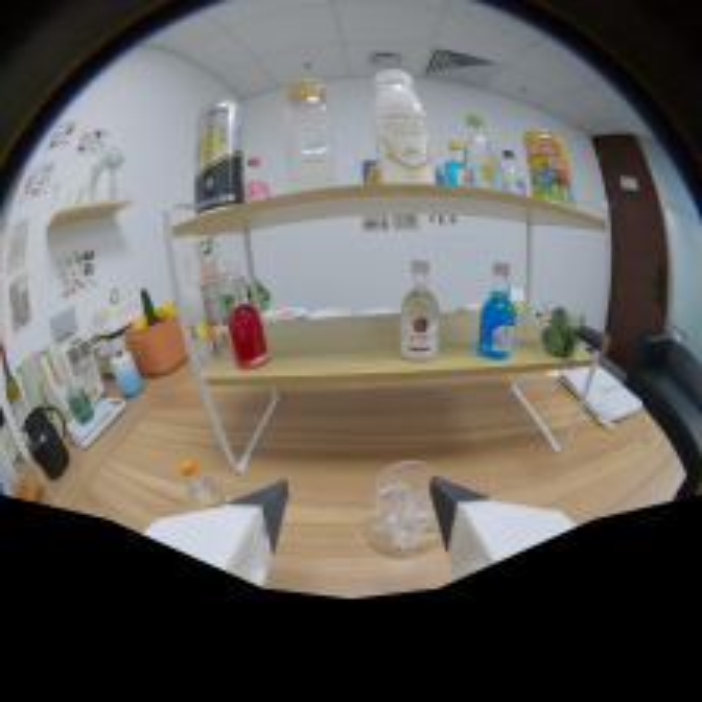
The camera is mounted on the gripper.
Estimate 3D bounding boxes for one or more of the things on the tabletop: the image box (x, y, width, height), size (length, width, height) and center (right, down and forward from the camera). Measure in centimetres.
- small bottle with orange cap: [179, 458, 44, 50]; [3.2, 2.5, 10.0]; [-15.9, 16.5, 24.1] cm

